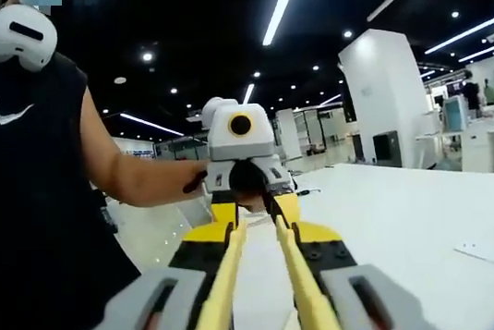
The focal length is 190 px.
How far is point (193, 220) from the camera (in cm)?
131.3
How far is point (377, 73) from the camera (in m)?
2.563
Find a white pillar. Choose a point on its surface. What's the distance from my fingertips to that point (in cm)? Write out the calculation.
Where the fingertips would meet: at (280, 217), depth ≈ 12.8 cm
White pillar: at (284, 116), depth ≈ 593.6 cm
Ahead = object depth - fingertip depth = 593.6 - 12.8 = 580.8 cm
Right of the fingertips ≈ 63.3 cm
Down from the fingertips ≈ -69.7 cm
Distance = √(ahead² + right² + down²) = √(580.8² + 63.3² + (-69.7)²) = 588.4 cm
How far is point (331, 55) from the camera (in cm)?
357.9
